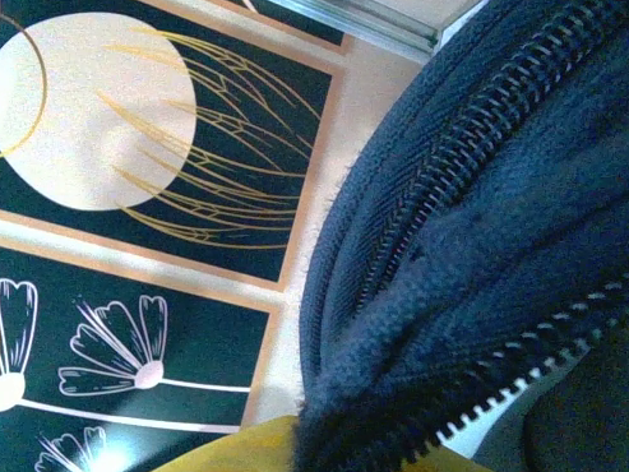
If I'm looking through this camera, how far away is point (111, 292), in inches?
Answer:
24.7 inches
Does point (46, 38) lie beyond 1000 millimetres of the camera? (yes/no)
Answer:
No
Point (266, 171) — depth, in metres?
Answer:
0.695 metres
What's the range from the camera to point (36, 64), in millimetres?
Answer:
610 millimetres
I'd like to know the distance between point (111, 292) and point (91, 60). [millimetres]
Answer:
294 millimetres
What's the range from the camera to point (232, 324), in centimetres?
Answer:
67.2 centimetres
